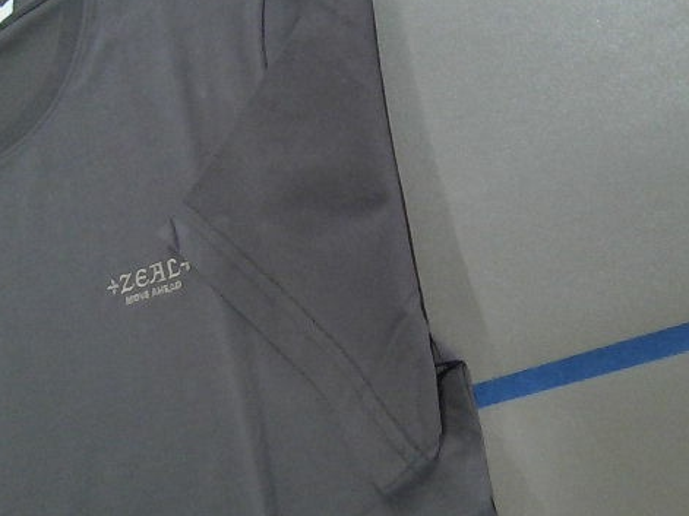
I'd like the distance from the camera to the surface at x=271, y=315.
31.3 cm.
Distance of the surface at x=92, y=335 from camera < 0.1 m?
No.
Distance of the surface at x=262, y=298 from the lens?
31.6 cm.
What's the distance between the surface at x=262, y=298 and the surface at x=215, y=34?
13.7 cm.
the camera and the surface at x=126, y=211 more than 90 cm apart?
No.
